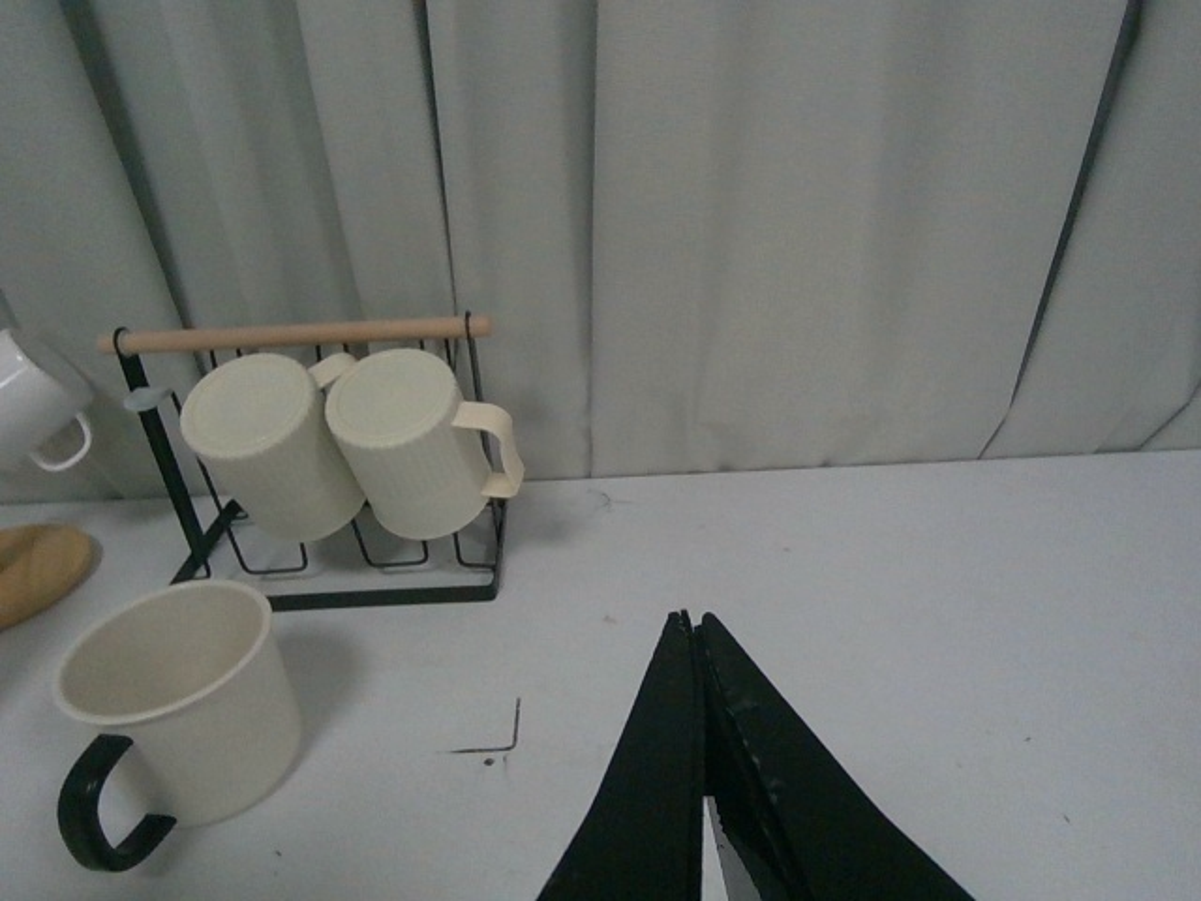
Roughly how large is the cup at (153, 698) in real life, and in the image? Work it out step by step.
Physical size ≈ 11.4 cm
Edge pixels: (112, 618), (216, 819)
Size in the image = √((216 - 112)² + (819 - 618)²) = 226 px
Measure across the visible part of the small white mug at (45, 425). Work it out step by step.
Physical size ≈ 8.6 cm
Edge pixels: (45, 346), (45, 470)
Size in the image = 470 - 346 = 124 px
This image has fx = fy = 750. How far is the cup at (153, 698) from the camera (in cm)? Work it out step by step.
Distance = focal length · physical size / size in the image = 750 · 11.4 / 226 = 37.8 cm
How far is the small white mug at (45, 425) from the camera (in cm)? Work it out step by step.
Distance = focal length · physical size / size in the image = 750 · 8.6 / 124 = 52.0 cm
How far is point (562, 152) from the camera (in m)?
0.470
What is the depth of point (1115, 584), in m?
0.505
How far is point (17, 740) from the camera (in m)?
0.418
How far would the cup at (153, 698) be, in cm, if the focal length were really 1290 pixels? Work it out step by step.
Distance = focal length · physical size / size in the image = 1290 · 11.4 / 226 = 65.1 cm
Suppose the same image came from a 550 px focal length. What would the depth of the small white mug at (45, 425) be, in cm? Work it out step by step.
Distance = focal length · physical size / size in the image = 550 · 8.6 / 124 = 38.1 cm
